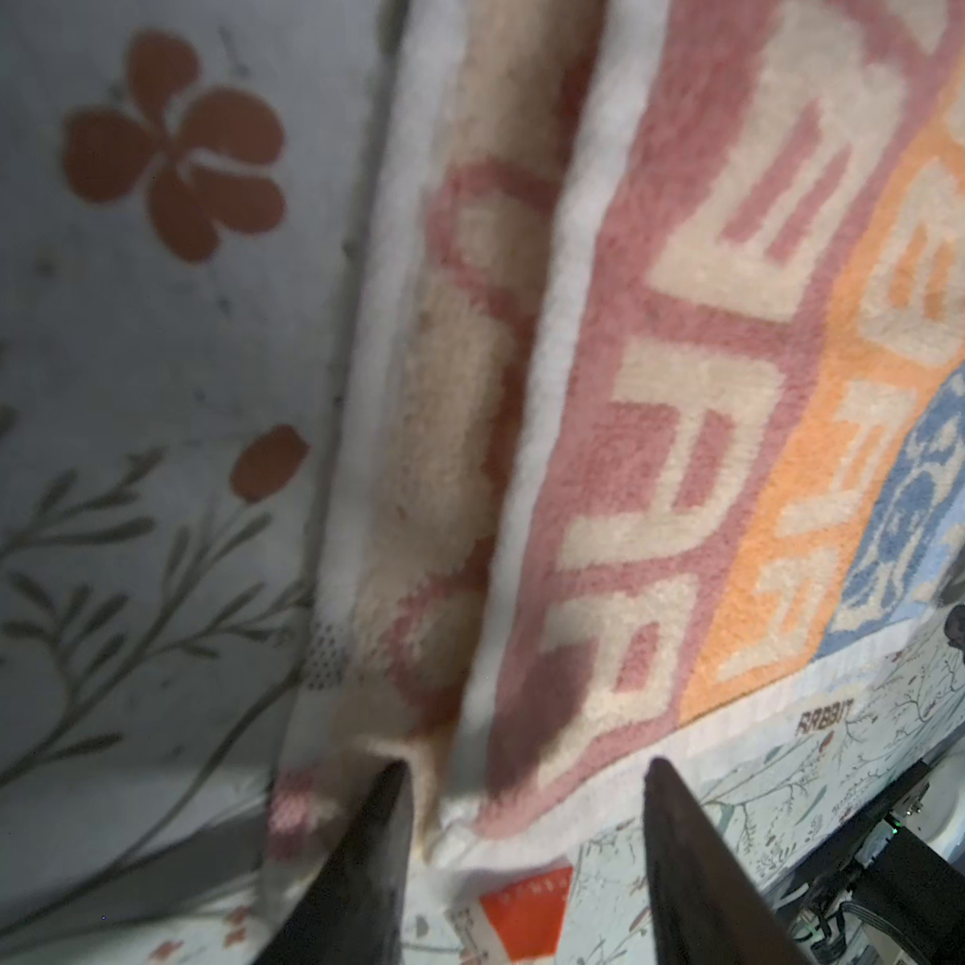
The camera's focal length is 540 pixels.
What's the depth to the towel located at (713, 375)? No need to be exact.
3in

Compared with the jaws, is the towel located at (713, 375) on the left or the right?
right

